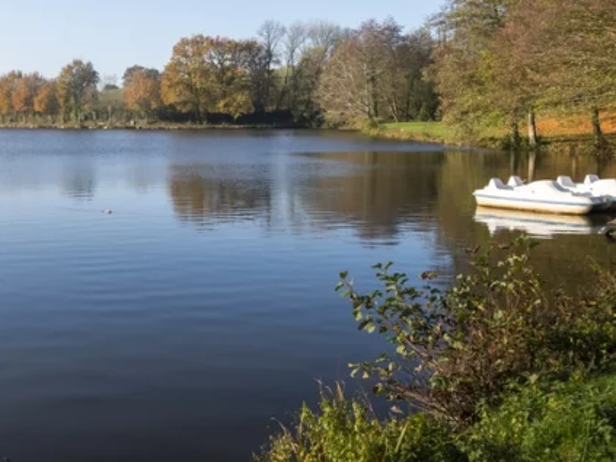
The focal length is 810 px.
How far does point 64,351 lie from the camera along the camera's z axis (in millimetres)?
10984

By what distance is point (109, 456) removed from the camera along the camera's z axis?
7742 millimetres

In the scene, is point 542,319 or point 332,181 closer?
point 542,319

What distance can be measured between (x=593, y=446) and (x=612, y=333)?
2.98m

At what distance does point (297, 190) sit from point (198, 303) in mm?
18072

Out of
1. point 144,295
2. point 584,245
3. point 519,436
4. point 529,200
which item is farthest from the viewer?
point 529,200

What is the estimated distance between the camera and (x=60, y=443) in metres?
7.98

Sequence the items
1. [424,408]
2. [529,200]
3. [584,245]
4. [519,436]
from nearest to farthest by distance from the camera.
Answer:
[519,436] < [424,408] < [584,245] < [529,200]

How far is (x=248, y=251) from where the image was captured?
748 inches

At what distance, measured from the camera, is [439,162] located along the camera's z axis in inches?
1797

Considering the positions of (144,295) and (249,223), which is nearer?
(144,295)

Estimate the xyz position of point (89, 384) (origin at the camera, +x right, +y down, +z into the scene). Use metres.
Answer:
(-2.65, 1.85, 9.74)

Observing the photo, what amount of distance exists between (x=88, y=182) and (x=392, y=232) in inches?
706

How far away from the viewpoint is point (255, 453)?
791cm

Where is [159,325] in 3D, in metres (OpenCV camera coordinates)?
(-2.30, 1.45, 12.48)

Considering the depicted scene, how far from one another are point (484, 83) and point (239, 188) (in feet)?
70.6

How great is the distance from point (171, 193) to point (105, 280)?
1555cm

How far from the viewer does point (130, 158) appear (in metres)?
52.0

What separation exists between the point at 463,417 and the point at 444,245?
12.6 metres

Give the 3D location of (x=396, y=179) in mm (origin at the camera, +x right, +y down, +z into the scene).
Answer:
(3627, -2255, 35777)

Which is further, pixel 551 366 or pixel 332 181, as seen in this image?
pixel 332 181

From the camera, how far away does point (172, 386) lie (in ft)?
31.8

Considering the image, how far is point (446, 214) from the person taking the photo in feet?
83.4
